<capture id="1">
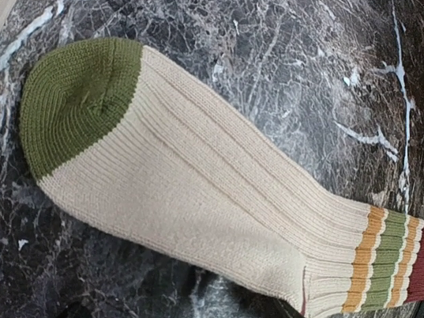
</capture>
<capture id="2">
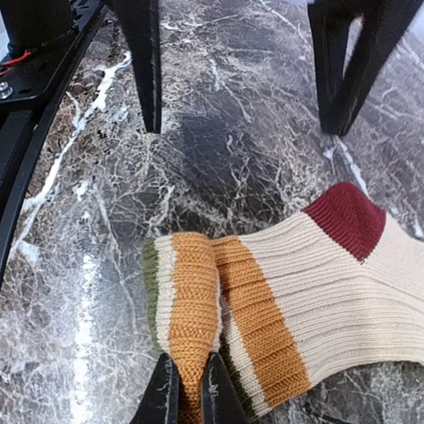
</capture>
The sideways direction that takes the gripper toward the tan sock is right.
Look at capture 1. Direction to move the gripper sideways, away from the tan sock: right.
